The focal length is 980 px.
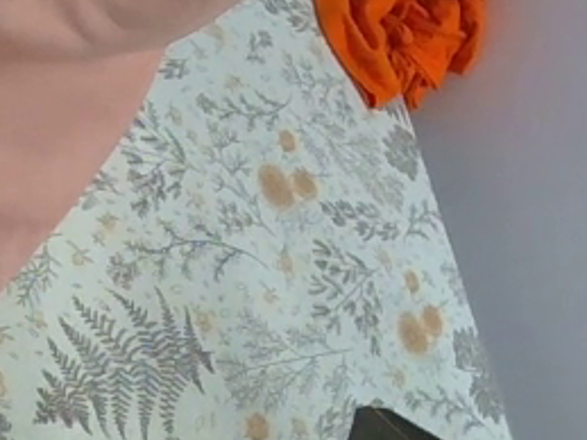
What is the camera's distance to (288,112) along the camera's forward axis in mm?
852

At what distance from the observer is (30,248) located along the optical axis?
21.87 inches

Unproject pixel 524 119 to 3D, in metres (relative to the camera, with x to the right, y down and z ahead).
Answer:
(0.220, -0.097, 1.031)

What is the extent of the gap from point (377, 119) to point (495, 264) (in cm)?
20.0

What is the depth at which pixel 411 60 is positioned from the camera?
1.030 m

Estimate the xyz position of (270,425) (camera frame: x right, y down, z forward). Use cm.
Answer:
(-1.7, 14.3, 67.9)

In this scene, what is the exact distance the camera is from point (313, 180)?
2.751 ft

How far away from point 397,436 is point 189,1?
39.6 centimetres

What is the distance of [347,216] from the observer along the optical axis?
2.816 ft

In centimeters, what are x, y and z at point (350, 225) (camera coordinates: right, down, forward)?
(4.4, 0.6, 85.6)

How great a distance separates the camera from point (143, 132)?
695 mm

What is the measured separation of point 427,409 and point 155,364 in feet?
0.993

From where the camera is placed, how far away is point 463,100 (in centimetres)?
107.2

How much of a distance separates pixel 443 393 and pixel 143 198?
0.344 meters

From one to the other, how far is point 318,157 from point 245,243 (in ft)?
0.502

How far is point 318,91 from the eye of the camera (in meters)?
0.904

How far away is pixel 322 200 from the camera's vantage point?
84.0cm
